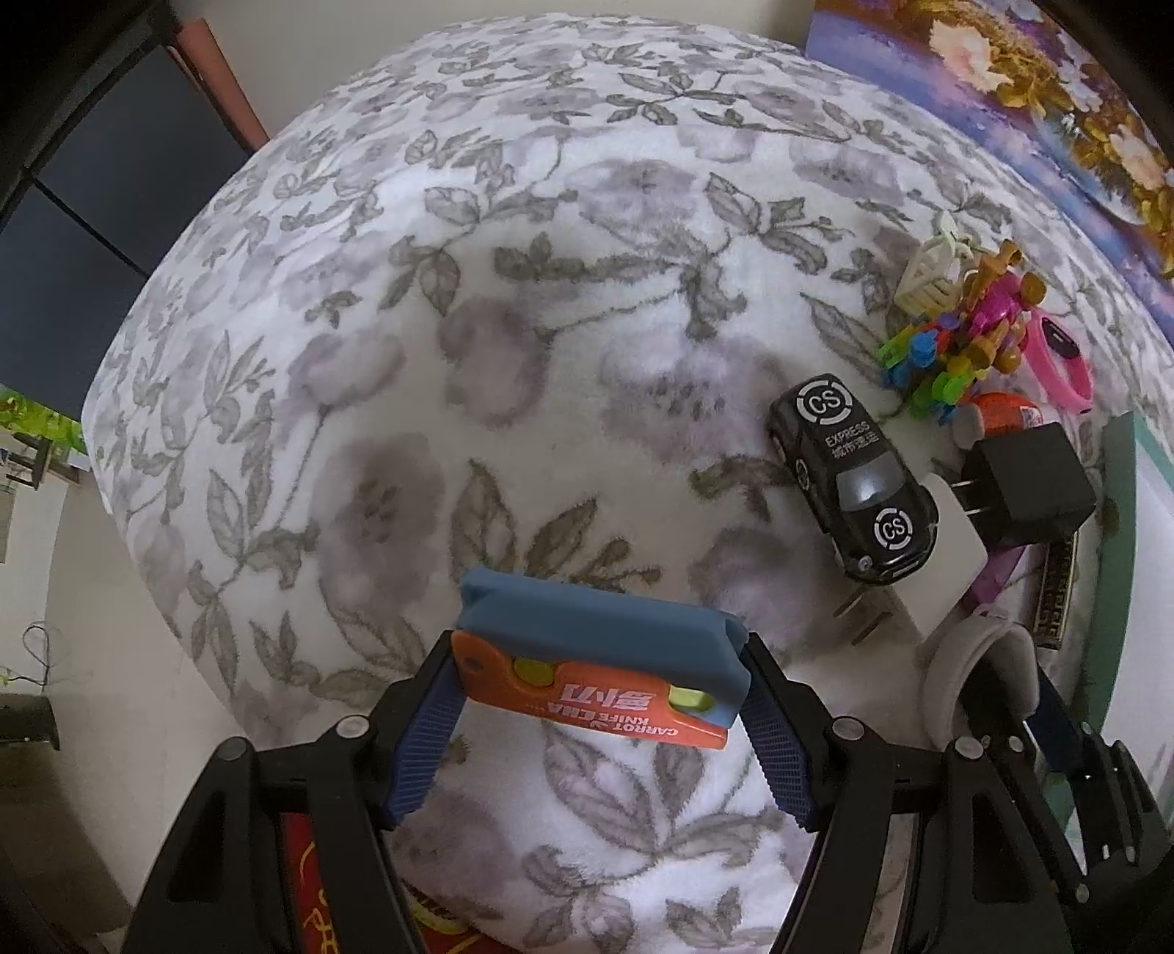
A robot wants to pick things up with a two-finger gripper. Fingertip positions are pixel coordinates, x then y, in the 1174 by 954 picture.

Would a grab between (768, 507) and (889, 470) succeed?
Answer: Yes

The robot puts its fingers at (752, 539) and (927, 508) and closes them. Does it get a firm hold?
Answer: Yes

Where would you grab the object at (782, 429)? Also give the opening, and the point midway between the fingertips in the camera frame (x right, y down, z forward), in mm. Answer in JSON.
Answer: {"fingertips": [[792, 370], [875, 614]], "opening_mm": 88, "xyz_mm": [80, -10, 133]}

